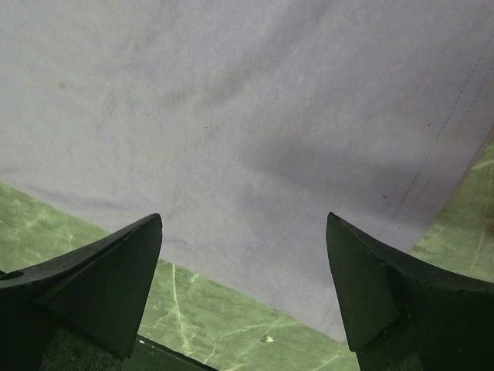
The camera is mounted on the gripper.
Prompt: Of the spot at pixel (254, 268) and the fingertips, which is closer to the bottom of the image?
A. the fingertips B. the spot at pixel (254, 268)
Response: B

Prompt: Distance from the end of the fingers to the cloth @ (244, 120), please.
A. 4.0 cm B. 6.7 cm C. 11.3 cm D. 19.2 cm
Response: B

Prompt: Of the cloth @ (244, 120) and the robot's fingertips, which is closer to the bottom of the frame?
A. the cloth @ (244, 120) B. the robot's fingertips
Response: B

